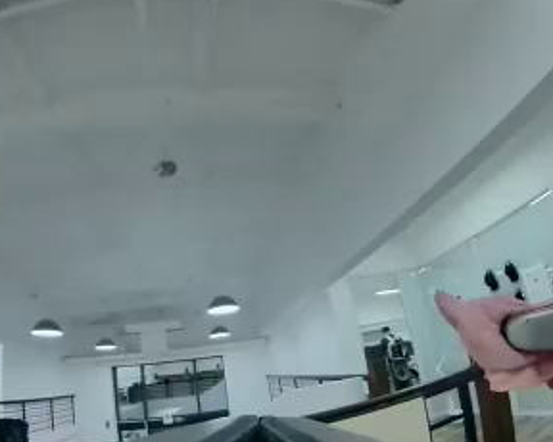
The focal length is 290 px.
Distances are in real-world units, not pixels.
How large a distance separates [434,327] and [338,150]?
3.078m

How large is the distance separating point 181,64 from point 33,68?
4.114 ft

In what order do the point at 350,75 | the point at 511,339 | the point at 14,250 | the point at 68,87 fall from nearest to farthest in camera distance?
the point at 511,339
the point at 68,87
the point at 350,75
the point at 14,250

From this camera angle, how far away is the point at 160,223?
3.913 meters

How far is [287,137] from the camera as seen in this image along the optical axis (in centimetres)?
323.0

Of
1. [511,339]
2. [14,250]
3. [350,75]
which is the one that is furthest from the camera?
[14,250]

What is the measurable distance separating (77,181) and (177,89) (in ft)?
5.322

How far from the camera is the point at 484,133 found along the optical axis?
1516 millimetres

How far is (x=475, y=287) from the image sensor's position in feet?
11.505

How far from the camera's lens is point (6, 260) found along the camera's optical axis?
3.460m

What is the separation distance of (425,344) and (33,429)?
7.345 meters

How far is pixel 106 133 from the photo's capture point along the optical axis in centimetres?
263.0

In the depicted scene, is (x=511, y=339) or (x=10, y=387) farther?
(x=10, y=387)

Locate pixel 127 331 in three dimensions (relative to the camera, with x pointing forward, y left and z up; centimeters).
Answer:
(573.8, 338.5, -242.7)

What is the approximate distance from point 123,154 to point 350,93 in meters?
2.396

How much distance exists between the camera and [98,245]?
3.909 meters

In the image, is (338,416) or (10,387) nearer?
(338,416)

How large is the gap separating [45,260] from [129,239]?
153.3 cm

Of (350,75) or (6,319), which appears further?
(6,319)

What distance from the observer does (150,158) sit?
119.24 inches

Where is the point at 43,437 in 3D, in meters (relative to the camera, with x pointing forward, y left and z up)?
(3.689, 4.650, -4.101)

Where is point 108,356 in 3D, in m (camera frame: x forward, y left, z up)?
(5.673, 3.974, -3.087)

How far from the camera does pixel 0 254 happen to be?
3328 millimetres
